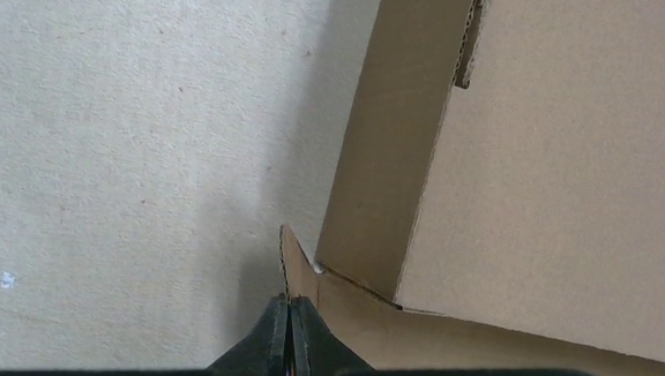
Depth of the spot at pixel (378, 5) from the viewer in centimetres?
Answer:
19.5
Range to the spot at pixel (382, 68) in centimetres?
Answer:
17.6
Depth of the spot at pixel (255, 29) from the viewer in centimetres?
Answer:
17.8
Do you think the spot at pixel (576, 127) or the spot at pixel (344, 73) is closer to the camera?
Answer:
spot at pixel (576, 127)
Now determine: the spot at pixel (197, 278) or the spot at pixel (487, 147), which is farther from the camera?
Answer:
spot at pixel (197, 278)
